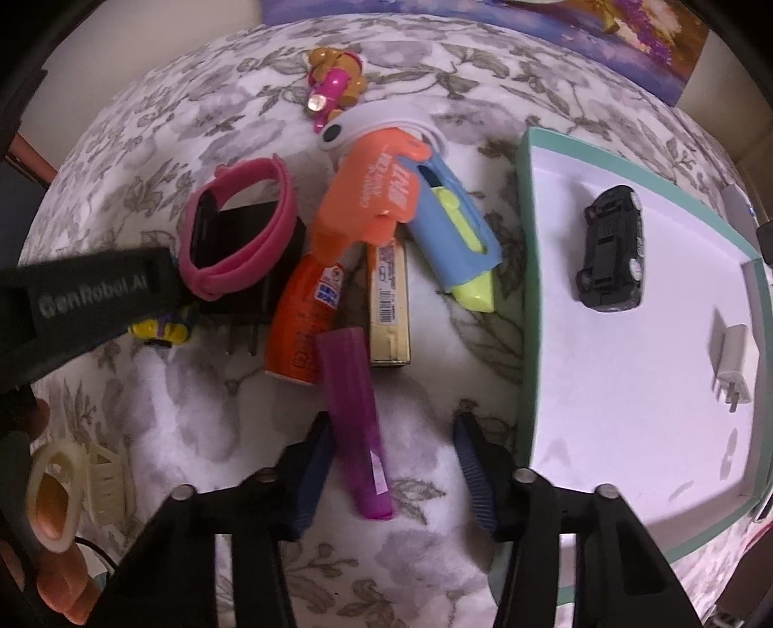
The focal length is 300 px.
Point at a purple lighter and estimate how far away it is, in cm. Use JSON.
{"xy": [342, 351], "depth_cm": 10.8}
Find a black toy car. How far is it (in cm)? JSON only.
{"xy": [610, 282], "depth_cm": 10.4}
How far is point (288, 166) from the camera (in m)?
0.150
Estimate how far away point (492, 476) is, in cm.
7.7
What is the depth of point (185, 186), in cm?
15.5
